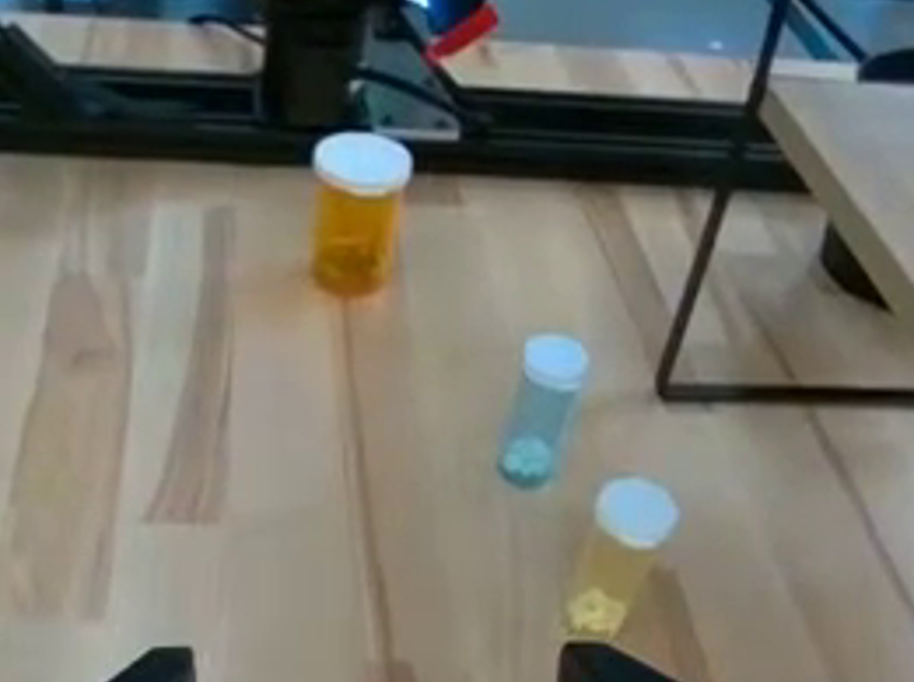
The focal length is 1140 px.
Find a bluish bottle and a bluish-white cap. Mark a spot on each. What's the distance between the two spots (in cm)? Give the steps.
Bluish bottle: pixel (555, 368), depth ~ 43.7 cm
Bluish-white cap: pixel (358, 159), depth ~ 53.1 cm
Gap across the image ~ 13.0 cm
Depth gap = 53.1 - 43.7 = 9.4 cm
Total distance = sqrt(gap across the image**2 + depth gap**2) = sqrt(13.0**2 + 9.4**2) = 16.0 cm
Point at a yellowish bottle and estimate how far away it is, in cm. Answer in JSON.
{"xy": [639, 515], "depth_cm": 38.3}
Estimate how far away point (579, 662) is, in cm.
10.2
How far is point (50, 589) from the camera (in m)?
0.42
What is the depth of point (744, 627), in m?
0.43
